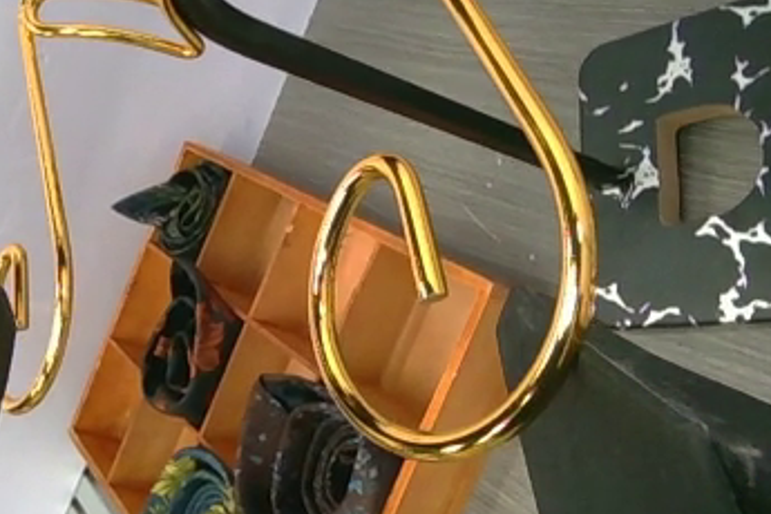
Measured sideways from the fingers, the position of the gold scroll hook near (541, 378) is 0.04 metres to the right.
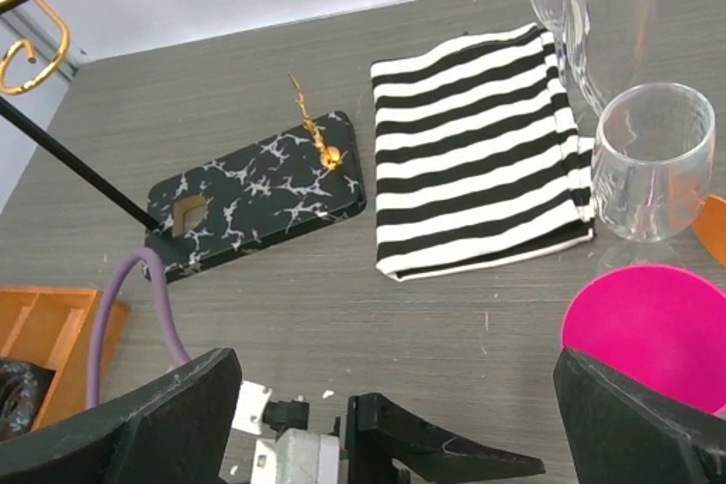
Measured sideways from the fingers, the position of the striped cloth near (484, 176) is 0.08 metres to the right.
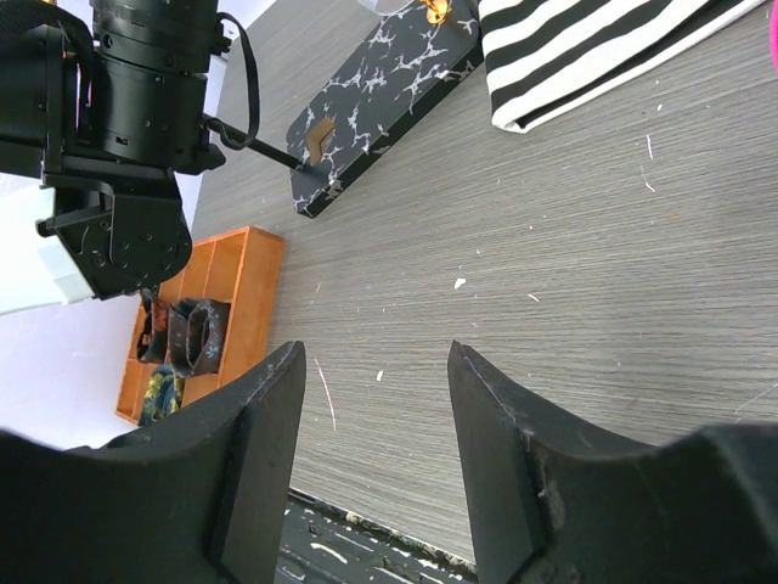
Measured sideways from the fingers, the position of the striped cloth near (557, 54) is 0.13 metres to the right.
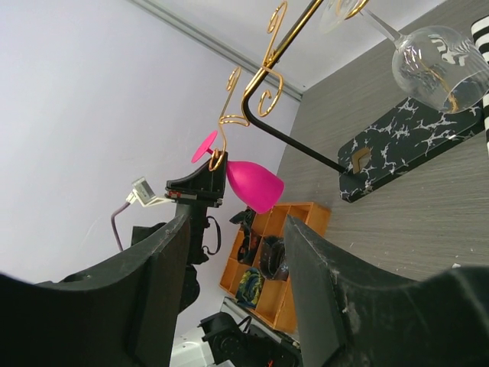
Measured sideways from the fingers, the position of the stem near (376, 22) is 0.13 metres to the right.
